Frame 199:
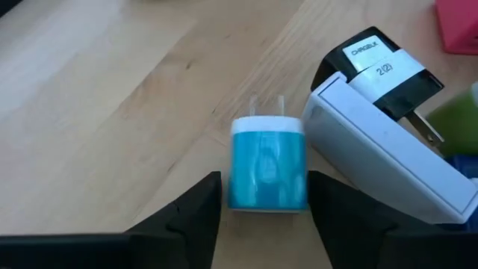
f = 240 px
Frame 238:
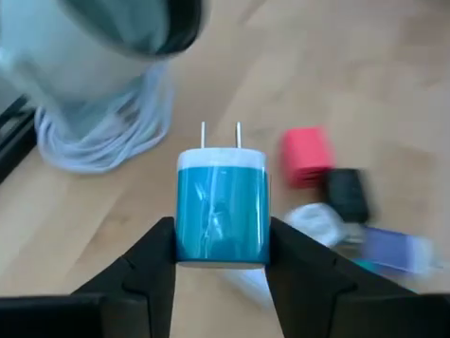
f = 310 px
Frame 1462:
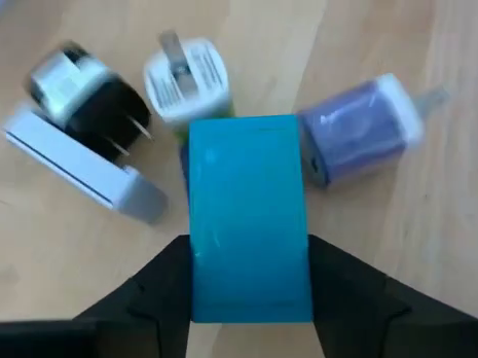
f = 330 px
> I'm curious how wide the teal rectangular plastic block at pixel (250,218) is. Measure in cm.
about 3.5 cm
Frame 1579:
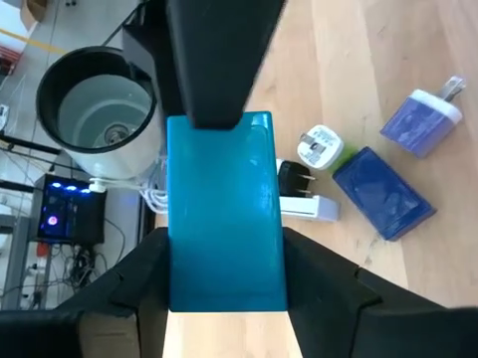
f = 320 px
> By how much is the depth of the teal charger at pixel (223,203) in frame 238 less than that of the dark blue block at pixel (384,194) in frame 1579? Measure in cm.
13.0 cm
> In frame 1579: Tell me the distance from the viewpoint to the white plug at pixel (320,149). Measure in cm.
about 24.2 cm
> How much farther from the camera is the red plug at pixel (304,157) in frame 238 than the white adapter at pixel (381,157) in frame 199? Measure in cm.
15.4 cm
